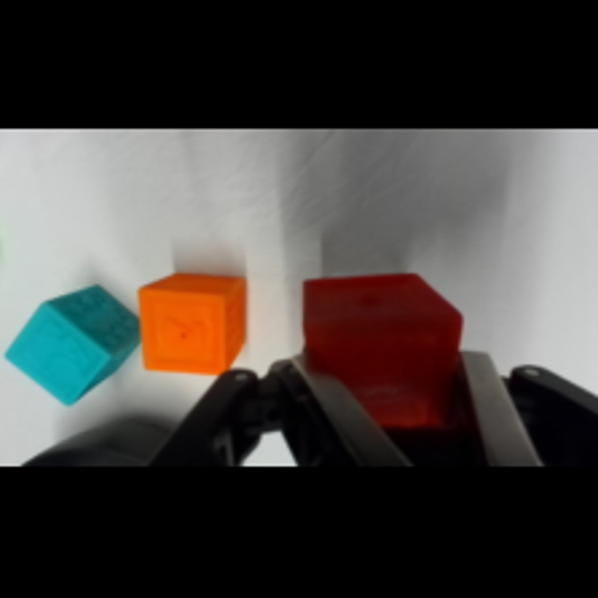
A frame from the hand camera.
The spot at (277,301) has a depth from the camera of 24.2 cm.
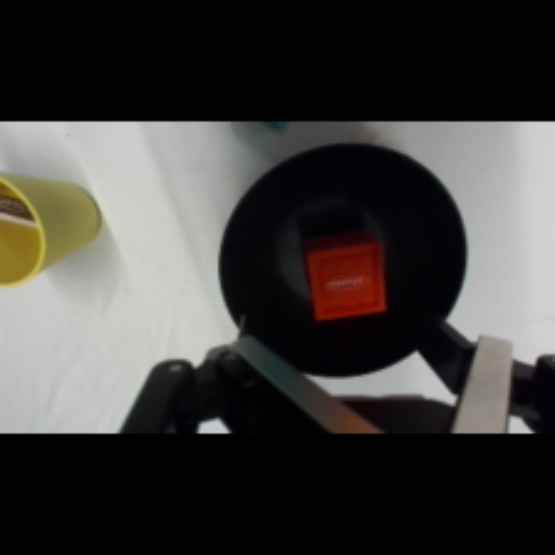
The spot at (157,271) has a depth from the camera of 28.1 cm.
